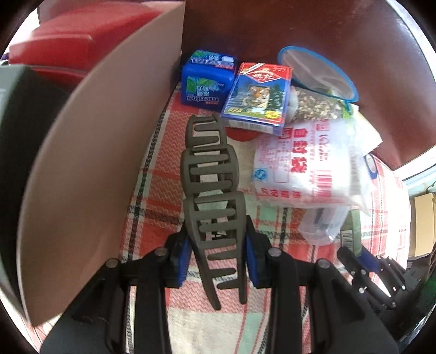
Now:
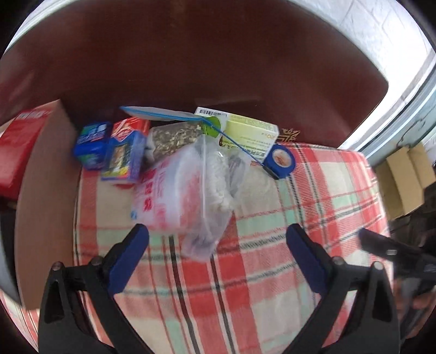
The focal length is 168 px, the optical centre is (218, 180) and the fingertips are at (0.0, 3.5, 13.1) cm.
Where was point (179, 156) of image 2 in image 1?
[343, 126]
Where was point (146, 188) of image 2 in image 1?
[293, 145]
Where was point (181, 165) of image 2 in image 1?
[350, 136]
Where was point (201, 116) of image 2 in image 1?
[337, 98]
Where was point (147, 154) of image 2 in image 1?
[288, 110]
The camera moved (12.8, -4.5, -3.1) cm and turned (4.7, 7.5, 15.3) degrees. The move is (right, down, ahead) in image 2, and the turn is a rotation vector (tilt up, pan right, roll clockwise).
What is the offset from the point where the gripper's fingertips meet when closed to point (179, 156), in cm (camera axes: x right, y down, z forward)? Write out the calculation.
Same point in image 1: (343, 126)
Lens distortion: too large to triangulate
Depth by eye ≈ 17.6 cm
Right of the camera = (x - centre x) · depth / focal length = (179 - 218) · 17.6 / 168 = -4.1 cm
Down from the camera = (y - centre y) · depth / focal length = (156 - 180) · 17.6 / 168 = -2.5 cm
Offset = (right, down, depth) - fingertips = (-4.1, -2.5, 17.6) - (0.0, 3.5, 13.1) = (-4.1, -6.0, 4.5) cm
Between the fingers? no
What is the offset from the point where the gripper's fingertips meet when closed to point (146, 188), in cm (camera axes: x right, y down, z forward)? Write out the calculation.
Same point in image 1: (293, 145)
Lens distortion: too large to triangulate
Depth by eye ≈ 18.5 cm
Right of the camera ≈ -8.5 cm
Down from the camera ≈ 0.9 cm
Offset = (right, down, depth) - fingertips = (-8.5, 0.9, 18.5) - (0.0, 3.5, 13.1) = (-8.5, -2.6, 5.4) cm
Between the fingers? no
